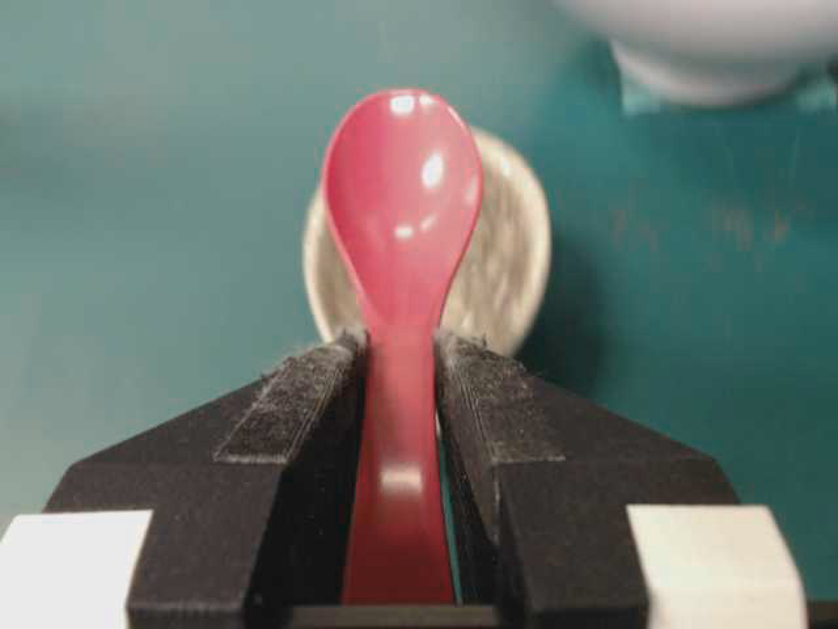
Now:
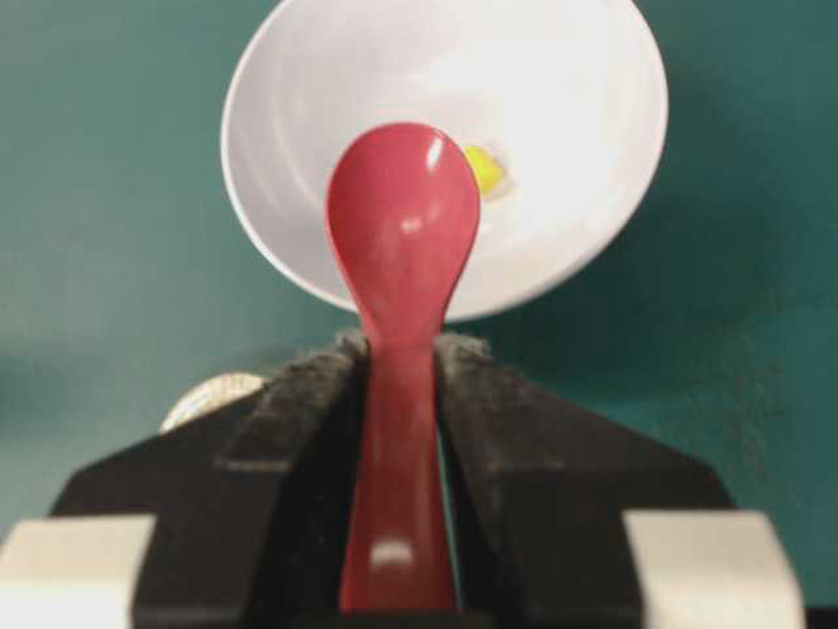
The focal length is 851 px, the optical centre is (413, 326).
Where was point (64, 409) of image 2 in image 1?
[195, 200]
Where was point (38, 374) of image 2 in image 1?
[169, 165]
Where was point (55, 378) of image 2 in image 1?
[189, 170]
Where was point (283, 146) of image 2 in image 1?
out of view
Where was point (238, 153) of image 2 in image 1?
out of view
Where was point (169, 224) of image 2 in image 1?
[356, 47]
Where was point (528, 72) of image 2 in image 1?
out of view
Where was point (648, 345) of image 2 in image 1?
out of view
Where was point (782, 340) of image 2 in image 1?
out of view
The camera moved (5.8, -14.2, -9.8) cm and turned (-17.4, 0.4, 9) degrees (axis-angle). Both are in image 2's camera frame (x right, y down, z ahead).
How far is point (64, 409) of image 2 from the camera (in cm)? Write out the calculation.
Same point in image 1: (195, 200)
Lens distortion: small
With the camera's turn undone = (195, 200) rotated by (17.4, -0.4, -9) degrees = (128, -43)
Disparity in y = -43 - 409 = -452 px
Pixels from centre = -43 - 326 = -369 px
Depth = (focal length * move down - pixels from centre * move ahead) / disparity = (851 * (-14.2) - (-369) * (-9.8)) / (-452) = (-12084.2 - 3616.2) / (-452) = -15700.4 / (-452) = 34.7 cm
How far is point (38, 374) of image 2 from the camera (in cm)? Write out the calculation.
Same point in image 1: (169, 165)
Lens distortion: small
With the camera's turn undone = (169, 165) rotated by (17.4, -0.4, -9) degrees = (90, -80)
Disparity in y = -80 - 374 = -454 px
Pixels from centre = -80 - 326 = -406 px
Depth = (focal length * move down - pixels from centre * move ahead) / disparity = (851 * (-14.2) - (-406) * (-9.8)) / (-454) = (-12084.2 - 3978.8) / (-454) = -16063 / (-454) = 35.4 cm
